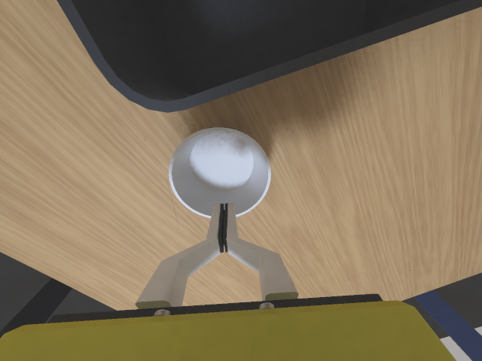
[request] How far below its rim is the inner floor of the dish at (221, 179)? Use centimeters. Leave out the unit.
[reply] 3.3
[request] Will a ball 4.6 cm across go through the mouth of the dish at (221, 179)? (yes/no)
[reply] yes
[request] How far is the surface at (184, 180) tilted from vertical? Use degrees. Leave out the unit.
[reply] 13
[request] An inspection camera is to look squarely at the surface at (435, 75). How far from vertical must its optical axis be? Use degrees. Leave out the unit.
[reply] 0
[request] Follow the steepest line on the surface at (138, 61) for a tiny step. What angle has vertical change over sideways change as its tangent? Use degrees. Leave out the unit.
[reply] 90
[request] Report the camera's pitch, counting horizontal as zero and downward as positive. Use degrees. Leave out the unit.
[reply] 63
